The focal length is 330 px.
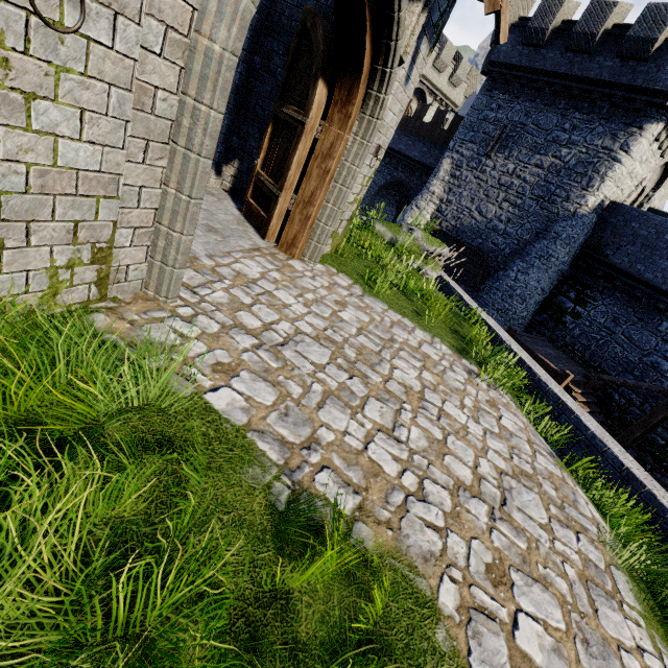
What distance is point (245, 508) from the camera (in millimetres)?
2137

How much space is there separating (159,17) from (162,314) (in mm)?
2255

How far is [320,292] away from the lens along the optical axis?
5477mm

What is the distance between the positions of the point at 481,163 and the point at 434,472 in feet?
72.5

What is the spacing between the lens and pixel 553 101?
56.8ft

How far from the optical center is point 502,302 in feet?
60.2

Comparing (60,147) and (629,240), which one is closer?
(60,147)

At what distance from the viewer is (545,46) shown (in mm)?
17266

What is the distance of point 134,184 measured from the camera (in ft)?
8.86

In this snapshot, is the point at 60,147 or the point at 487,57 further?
the point at 487,57

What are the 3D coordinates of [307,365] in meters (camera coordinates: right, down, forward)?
(-0.29, 0.35, 3.68)

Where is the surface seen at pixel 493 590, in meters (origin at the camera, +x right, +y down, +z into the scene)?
(1.16, 1.87, 2.44)

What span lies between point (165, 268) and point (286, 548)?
267 cm

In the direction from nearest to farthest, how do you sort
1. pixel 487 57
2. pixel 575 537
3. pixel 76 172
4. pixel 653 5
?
pixel 76 172 < pixel 575 537 < pixel 653 5 < pixel 487 57

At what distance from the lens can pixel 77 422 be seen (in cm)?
207

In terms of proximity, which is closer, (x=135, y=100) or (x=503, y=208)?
(x=135, y=100)

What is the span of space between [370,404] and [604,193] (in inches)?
756

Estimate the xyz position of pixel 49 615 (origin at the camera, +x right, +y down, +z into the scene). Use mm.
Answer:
(-1088, 1076, 1277)

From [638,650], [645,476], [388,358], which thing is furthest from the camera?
[645,476]

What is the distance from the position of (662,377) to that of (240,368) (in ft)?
63.5

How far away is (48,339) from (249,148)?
6.16 metres

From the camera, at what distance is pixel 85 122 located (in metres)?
2.14

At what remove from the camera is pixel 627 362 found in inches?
623
